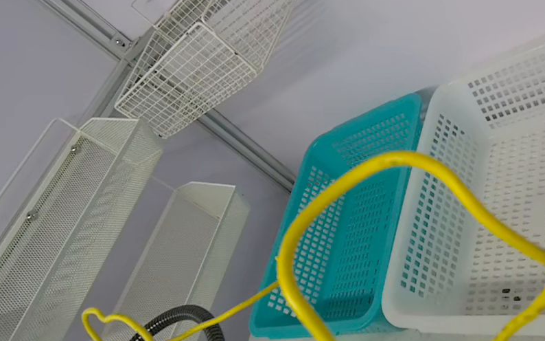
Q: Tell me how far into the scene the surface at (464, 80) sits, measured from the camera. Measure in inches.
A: 23.9 inches
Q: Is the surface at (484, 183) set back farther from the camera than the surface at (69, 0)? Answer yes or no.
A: No
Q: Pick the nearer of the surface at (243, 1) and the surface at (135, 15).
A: The surface at (243, 1)
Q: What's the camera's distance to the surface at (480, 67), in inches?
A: 23.1 inches
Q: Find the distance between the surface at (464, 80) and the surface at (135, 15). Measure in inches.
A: 21.2 inches
